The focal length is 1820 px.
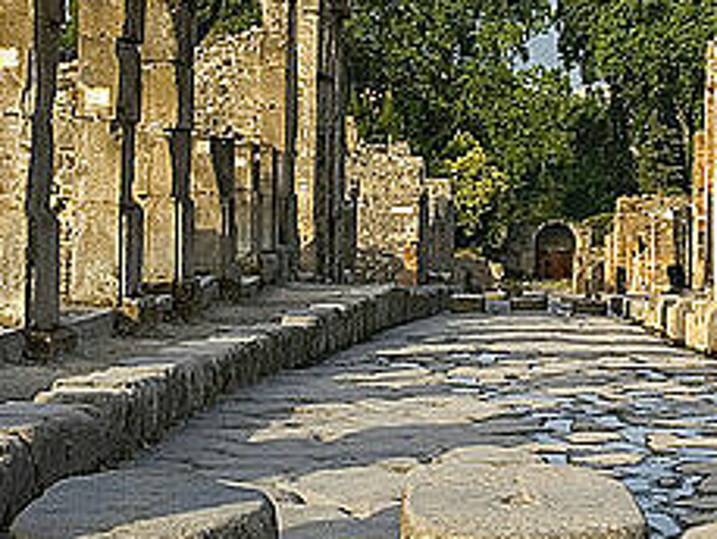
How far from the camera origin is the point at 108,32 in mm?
15481

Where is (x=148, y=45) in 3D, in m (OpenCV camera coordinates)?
(-2.11, -2.25, 18.24)

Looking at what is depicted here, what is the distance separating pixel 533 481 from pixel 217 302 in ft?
46.0

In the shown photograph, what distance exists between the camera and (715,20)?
54830 mm

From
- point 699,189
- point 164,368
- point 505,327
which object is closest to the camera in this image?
point 164,368

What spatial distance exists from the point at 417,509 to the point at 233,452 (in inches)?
170

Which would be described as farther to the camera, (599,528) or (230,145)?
(230,145)

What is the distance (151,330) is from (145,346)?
1.64 metres

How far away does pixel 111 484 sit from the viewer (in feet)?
18.9

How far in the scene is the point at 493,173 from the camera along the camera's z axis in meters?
51.1

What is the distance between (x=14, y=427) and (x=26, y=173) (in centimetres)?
545

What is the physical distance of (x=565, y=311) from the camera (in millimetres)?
38081

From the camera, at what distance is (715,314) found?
19.6m

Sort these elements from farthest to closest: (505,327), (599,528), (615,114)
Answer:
(615,114) → (505,327) → (599,528)

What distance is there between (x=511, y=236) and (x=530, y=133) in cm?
483

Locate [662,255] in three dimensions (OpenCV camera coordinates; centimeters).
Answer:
(747, -35, 4458)

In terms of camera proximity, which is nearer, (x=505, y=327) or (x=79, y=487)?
(x=79, y=487)

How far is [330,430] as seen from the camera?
10.6 m

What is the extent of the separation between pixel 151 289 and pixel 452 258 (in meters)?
29.0

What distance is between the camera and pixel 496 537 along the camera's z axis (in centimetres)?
506

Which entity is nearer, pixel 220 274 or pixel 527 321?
pixel 220 274

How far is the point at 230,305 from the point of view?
19589mm

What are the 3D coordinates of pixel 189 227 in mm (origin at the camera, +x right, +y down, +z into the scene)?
(-1630, -411, 17594)
